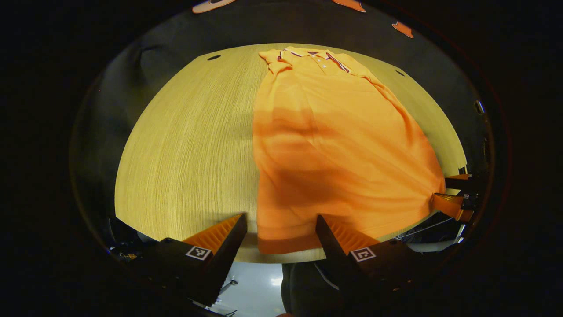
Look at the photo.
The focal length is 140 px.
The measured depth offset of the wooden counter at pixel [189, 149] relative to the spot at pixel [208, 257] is 12 centimetres.
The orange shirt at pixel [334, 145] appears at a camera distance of 17 centimetres.
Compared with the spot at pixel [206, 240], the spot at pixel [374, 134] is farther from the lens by 9 centimetres.
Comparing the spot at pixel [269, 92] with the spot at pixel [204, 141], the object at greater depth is the spot at pixel [269, 92].
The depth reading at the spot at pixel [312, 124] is 18 centimetres.
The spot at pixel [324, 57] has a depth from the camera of 30 centimetres.
